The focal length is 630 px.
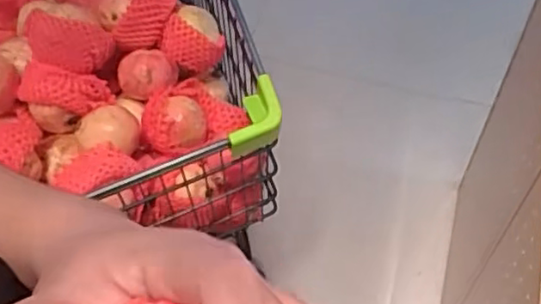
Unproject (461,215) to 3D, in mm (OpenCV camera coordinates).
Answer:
(440, 145, 1439)

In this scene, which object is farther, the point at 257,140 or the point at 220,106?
the point at 220,106

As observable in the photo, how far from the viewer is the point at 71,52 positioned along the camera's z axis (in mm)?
785

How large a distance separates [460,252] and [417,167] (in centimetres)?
24.2

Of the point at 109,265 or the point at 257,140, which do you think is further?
the point at 257,140

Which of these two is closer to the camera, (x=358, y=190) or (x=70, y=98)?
(x=70, y=98)

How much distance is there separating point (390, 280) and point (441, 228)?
0.17 meters

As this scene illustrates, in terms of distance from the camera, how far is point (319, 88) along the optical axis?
1658 mm

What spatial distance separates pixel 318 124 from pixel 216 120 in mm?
809

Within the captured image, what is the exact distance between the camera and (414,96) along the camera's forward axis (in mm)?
1640

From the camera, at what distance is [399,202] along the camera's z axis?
149.8 centimetres

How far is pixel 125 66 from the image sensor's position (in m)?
0.82

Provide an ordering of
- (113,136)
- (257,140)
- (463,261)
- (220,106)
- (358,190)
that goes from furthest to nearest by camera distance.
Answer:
(358,190), (463,261), (220,106), (113,136), (257,140)

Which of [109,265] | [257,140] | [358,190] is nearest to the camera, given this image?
[109,265]

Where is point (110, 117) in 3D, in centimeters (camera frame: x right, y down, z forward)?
(-19.2, -4.2, 75.8)

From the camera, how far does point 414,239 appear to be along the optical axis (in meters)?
1.43

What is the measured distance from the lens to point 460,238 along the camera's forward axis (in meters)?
1.41

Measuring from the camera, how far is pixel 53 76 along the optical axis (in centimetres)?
77.6

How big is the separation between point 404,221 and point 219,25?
783mm

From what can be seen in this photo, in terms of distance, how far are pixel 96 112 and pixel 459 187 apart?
38.16 inches

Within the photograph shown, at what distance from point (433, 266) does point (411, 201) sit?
0.17 metres

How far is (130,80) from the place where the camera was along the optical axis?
0.81 meters

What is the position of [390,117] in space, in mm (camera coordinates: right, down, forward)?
(312, -91, 1612)
